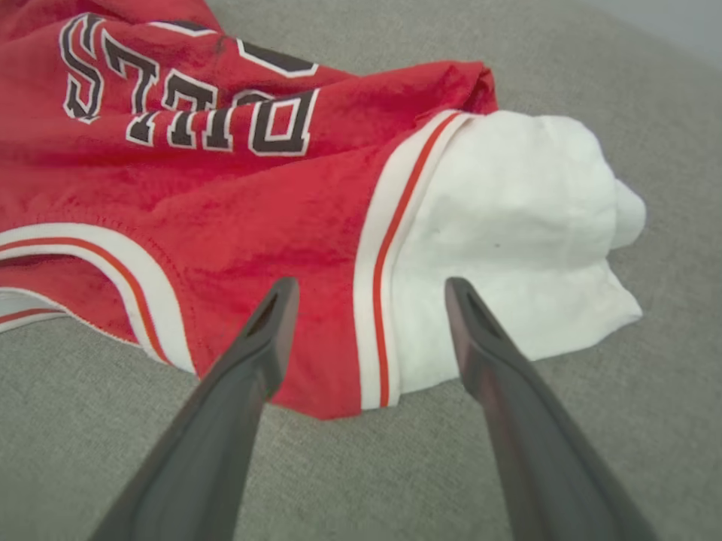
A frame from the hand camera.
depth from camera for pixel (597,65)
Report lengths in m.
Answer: 0.240 meters
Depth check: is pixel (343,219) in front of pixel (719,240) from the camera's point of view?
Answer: yes
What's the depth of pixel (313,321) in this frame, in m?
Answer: 0.158 meters
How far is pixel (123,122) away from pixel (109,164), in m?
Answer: 0.023 meters
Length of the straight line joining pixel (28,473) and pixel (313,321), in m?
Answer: 0.141 meters
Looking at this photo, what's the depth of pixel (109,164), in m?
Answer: 0.179 meters
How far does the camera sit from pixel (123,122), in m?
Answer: 0.170 meters
